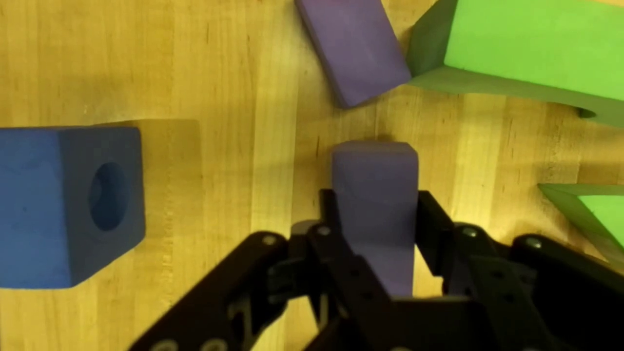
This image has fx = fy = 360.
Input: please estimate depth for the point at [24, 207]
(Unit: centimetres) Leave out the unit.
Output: 16
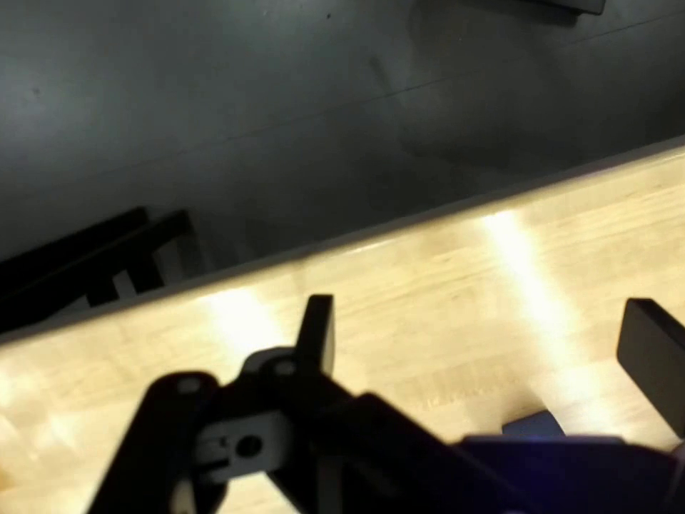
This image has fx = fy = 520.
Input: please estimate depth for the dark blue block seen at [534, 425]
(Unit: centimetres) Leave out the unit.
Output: 35
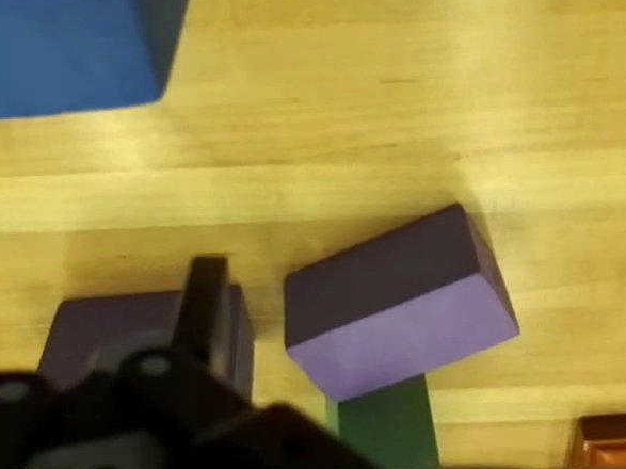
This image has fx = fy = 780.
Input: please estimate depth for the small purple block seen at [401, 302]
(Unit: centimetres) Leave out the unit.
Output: 27
